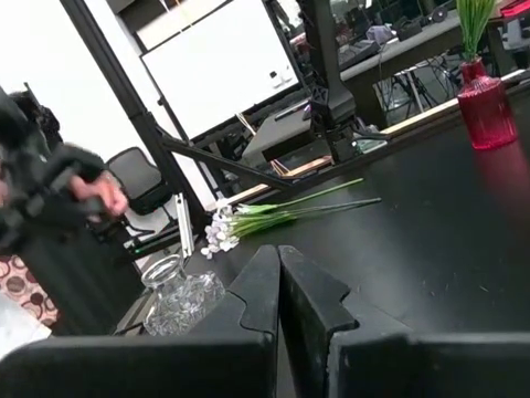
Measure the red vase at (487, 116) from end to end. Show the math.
Physical size ≈ 12.8 cm
Endpoints: (471, 62), (497, 147)
Size in the image = √((497 - 471)² + (147 - 62)²) = 89 px
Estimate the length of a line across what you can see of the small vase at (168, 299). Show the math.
Physical size ≈ 6.7 cm
Endpoints: (144, 324), (193, 275)
Size in the image = √((193 - 144)² + (324 - 275)²) = 69 px
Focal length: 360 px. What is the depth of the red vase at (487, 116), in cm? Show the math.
Depth = focal length × physical size / size in the image = 360 × 12.8 / 89 = 51.8 cm
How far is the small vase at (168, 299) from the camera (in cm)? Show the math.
Depth = focal length × physical size / size in the image = 360 × 6.7 / 69 = 35.0 cm
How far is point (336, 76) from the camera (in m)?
0.662
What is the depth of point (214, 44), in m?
3.269
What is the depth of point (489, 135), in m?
0.513
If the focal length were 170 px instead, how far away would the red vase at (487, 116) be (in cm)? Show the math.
Depth = focal length × physical size / size in the image = 170 × 12.8 / 89 = 24.4 cm
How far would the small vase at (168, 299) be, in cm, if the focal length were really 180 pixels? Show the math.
Depth = focal length × physical size / size in the image = 180 × 6.7 / 69 = 17.5 cm
